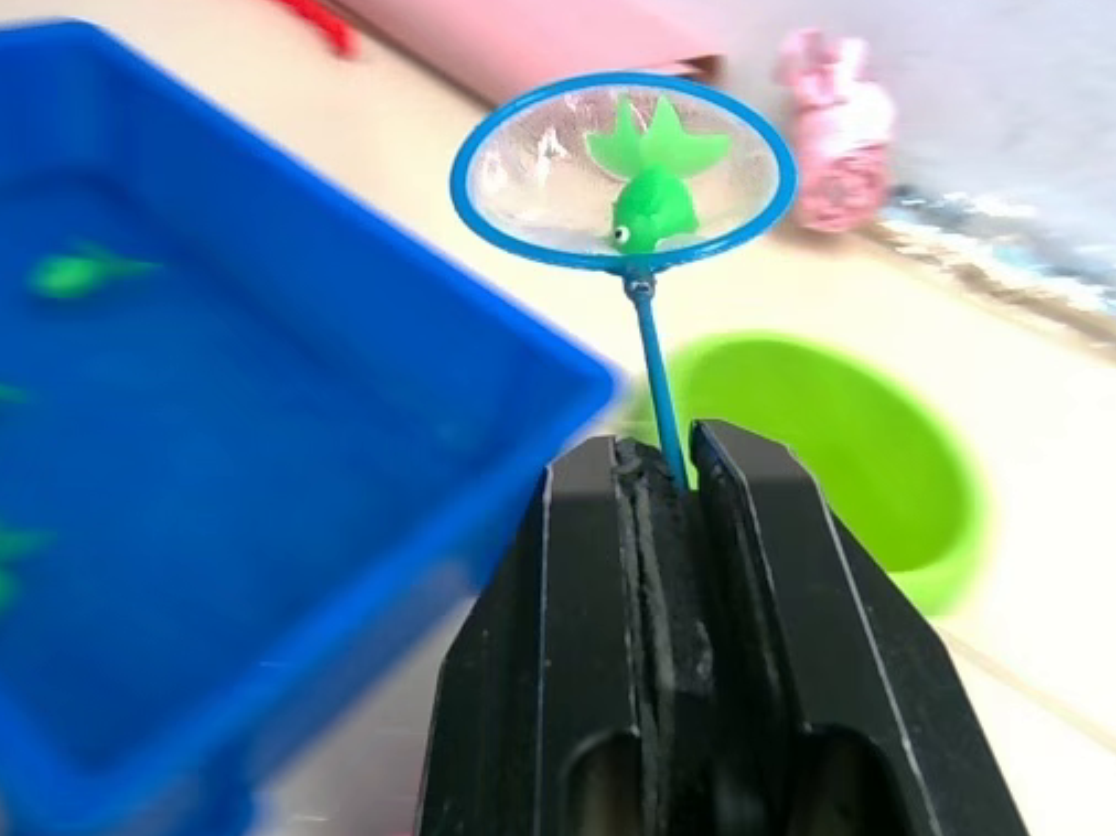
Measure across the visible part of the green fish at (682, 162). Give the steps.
True span ≈ 2.2 cm
Endpoints: (622, 178), (729, 151)
Span in the image = √((729 − 622)² + (178 − 151)²) = 110 px
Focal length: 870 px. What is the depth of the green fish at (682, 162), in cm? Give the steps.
Distance from the camera = focal length × true span ÷ span in the image = 870 × 2.2 ÷ 110 = 17.4 cm
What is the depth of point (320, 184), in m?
0.304
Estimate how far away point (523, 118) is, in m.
0.185
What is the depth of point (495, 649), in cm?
6.4
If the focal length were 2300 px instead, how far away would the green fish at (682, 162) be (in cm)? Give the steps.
Distance from the camera = focal length × true span ÷ span in the image = 2300 × 2.2 ÷ 110 = 46.0 cm
